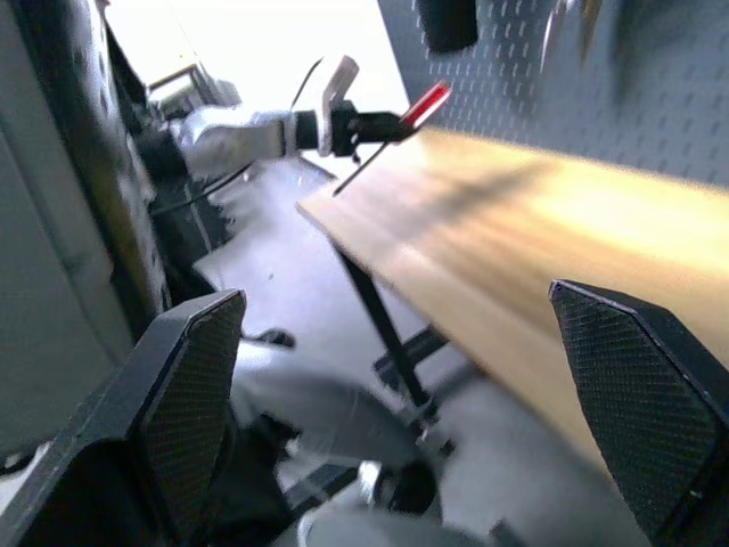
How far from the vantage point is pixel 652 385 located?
0.231 feet

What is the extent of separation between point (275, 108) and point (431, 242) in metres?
0.233

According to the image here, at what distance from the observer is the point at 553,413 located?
30.9 centimetres

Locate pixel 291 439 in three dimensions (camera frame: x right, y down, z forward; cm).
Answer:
(-7.1, 17.6, 47.6)

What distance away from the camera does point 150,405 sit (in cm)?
6.3

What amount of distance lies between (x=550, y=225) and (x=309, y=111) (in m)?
0.290

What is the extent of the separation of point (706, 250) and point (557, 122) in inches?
9.98

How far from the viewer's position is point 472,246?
0.496 meters

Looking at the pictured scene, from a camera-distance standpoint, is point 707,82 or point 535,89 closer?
point 707,82

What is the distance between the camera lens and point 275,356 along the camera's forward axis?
477 millimetres

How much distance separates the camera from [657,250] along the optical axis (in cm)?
38.8

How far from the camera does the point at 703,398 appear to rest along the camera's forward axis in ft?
0.200

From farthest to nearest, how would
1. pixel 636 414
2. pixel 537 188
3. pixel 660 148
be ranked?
pixel 537 188
pixel 660 148
pixel 636 414

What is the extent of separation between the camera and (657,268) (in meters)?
0.373

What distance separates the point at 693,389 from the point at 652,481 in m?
0.019

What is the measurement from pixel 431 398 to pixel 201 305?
1074 millimetres

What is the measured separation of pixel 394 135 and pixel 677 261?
0.316 m

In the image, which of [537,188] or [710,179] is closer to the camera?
[710,179]

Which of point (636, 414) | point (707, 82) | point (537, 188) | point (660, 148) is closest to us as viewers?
point (636, 414)

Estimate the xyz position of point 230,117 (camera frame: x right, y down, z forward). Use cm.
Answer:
(-13.5, -16.6, 47.6)

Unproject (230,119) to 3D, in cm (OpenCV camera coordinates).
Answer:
(-13.5, -16.4, 47.4)

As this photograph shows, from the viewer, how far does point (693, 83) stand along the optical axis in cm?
38.8

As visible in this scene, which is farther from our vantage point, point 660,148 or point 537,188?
point 537,188
